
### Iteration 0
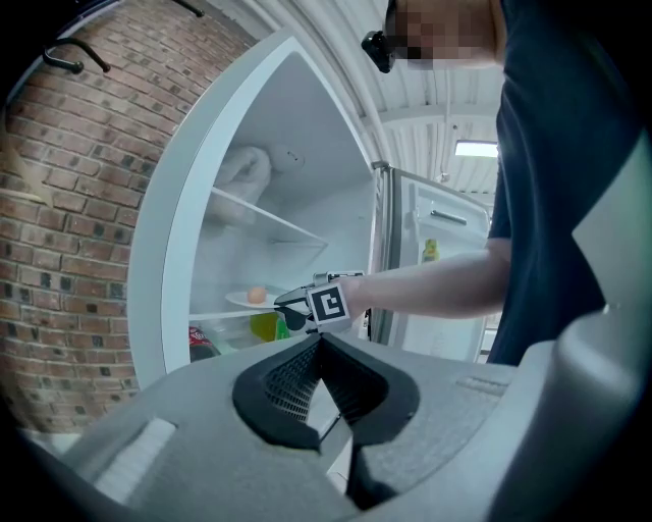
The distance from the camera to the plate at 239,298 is 12.5 inches.
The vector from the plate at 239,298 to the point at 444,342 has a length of 24.2 inches.
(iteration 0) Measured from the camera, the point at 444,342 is 15.4 inches away.
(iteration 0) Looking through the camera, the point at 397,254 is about 16.0 inches away.

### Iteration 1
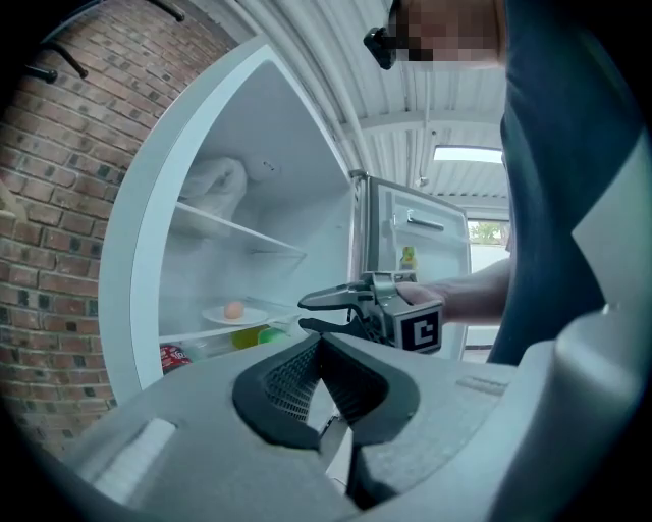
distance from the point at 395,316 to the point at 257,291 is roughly 22.0 inches

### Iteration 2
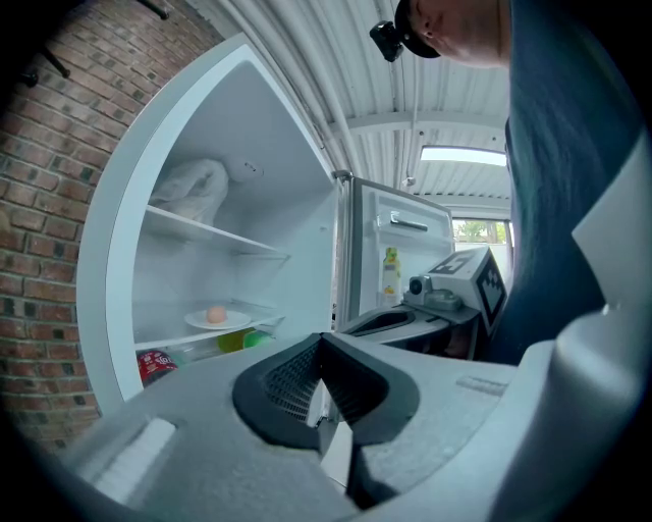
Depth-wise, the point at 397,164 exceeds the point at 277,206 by 54.7 inches.
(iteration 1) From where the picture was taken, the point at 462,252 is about 18.8 inches away.
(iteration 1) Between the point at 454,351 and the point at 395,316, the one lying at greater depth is the point at 454,351.
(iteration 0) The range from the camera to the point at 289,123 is 10.7 inches.
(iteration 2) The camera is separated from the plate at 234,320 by 12.7 inches.
